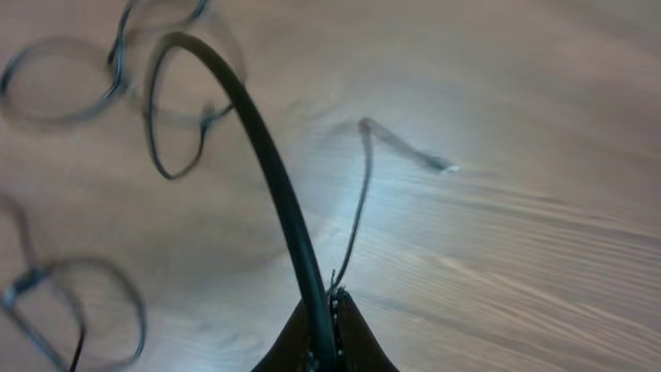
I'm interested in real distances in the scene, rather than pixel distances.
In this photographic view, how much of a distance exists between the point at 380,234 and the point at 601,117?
344 mm

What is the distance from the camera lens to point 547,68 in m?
0.442

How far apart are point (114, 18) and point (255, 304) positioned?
36.6 centimetres

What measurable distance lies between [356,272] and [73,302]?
318 millimetres

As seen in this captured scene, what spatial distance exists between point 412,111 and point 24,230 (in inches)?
18.20

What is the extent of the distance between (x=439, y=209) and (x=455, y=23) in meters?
0.239

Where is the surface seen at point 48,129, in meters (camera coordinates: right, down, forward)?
(-0.314, -0.063, 0.368)

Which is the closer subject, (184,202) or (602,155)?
(184,202)

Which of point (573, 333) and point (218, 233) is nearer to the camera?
point (218, 233)

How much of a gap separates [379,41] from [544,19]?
0.758 feet

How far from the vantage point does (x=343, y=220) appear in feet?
1.326

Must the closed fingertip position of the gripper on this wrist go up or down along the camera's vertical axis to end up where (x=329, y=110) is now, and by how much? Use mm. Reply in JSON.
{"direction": "up", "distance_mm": 126}

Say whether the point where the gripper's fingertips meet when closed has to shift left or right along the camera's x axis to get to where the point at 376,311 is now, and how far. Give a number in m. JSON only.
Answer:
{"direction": "right", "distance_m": 0.056}

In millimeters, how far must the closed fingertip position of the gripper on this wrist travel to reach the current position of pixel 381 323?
345

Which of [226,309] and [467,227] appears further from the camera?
[467,227]

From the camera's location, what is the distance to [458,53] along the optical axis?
427 mm

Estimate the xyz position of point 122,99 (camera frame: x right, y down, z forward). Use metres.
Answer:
(-0.237, -0.099, 0.378)

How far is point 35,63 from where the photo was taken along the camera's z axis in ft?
1.207

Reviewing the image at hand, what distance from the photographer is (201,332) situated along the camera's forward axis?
382mm

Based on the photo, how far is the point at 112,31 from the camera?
0.378m

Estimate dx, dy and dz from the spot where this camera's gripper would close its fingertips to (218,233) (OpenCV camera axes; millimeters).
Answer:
(-129, 20, 292)

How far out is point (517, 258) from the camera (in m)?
0.430

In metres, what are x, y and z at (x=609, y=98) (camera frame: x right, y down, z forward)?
(0.379, -0.120, 0.452)

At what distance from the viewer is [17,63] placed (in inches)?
14.40

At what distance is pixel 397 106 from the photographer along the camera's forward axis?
416 mm
